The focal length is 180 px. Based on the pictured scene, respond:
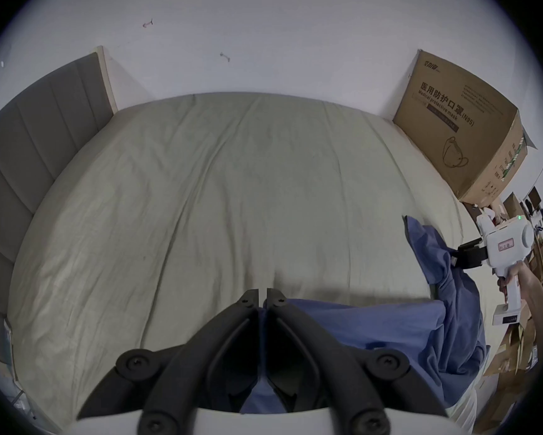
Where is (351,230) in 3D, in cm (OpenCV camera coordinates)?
(13.5, 2.1, 28.2)

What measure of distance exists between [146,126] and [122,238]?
41.9 cm

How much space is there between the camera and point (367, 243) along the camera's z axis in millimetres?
270

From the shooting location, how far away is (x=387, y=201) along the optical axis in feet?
1.12

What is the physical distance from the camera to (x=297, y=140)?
426mm

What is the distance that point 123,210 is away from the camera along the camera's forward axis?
24.7cm

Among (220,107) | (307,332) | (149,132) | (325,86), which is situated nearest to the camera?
(307,332)

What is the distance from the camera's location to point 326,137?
461 mm

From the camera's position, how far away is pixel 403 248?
0.898 feet

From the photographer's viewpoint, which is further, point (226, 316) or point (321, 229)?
point (321, 229)

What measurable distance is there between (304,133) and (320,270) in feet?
1.24

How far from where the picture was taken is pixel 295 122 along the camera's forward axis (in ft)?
1.62

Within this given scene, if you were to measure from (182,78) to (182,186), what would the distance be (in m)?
0.65

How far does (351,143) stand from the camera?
1.534ft

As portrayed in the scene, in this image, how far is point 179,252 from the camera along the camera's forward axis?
0.732 feet

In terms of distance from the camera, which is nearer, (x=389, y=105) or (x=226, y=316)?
(x=226, y=316)

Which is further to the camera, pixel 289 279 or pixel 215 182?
pixel 215 182

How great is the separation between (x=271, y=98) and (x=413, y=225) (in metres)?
0.66

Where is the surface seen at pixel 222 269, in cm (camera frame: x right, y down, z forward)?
(-6.4, 6.7, 21.9)

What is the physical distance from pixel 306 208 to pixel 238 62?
0.70 meters

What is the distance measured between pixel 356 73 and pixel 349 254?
2.809 feet

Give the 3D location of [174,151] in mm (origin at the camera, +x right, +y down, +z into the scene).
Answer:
(-222, -152, 352)

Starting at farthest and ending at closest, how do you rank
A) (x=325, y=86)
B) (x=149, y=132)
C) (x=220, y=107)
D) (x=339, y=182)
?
(x=325, y=86) → (x=220, y=107) → (x=149, y=132) → (x=339, y=182)
